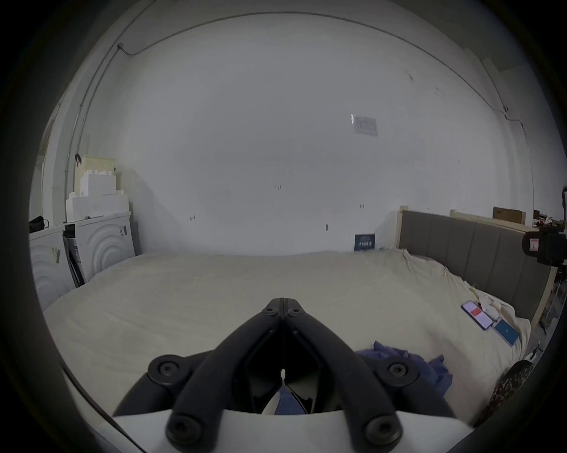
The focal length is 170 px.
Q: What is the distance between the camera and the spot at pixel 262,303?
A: 55.8 centimetres
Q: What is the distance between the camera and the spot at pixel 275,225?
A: 114.1 centimetres
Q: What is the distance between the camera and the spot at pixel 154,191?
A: 108.1 centimetres
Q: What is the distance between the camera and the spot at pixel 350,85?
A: 96.8 centimetres
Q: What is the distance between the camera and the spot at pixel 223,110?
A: 100.1 centimetres
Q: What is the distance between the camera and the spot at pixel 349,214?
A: 113.8 centimetres
